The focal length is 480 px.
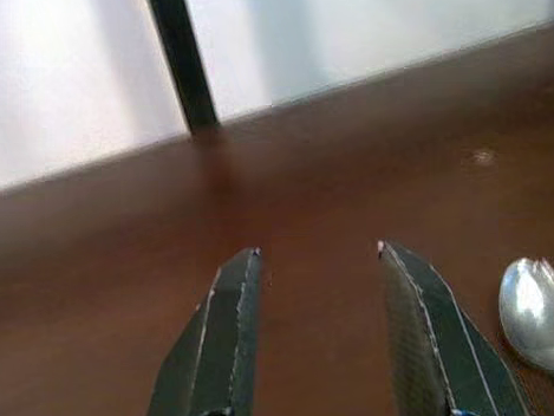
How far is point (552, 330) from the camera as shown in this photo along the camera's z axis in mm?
260

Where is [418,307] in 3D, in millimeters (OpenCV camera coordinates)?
(24, 17, 82)

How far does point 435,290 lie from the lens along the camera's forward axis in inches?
3.36

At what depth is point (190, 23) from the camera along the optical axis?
61.3 cm

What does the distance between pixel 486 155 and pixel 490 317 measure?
21.5 cm

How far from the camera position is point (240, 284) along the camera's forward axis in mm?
89

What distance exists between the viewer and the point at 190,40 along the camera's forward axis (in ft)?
2.041

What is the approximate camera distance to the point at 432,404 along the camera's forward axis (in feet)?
0.234

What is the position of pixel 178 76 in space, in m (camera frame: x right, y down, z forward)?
(-0.131, -0.177, 0.642)

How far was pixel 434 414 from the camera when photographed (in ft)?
0.231

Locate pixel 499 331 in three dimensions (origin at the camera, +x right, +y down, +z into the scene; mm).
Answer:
(124, 69, 270)

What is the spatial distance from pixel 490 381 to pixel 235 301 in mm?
42

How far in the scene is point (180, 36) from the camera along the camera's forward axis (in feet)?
2.019

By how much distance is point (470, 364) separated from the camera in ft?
0.238
